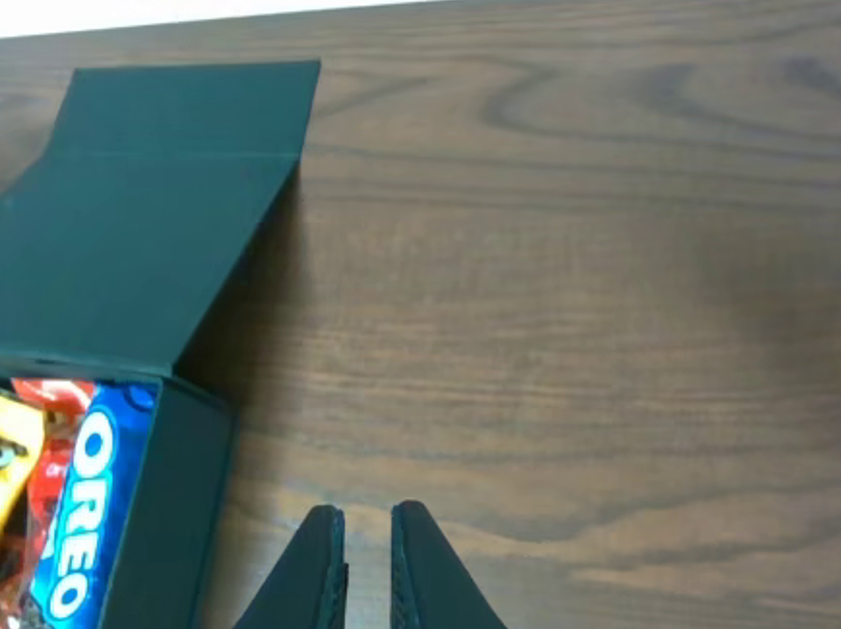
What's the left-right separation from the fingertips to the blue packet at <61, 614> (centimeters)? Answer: 12.4 centimeters left
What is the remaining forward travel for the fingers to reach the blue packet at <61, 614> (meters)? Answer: 0.112 meters
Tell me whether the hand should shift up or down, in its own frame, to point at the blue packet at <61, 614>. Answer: down
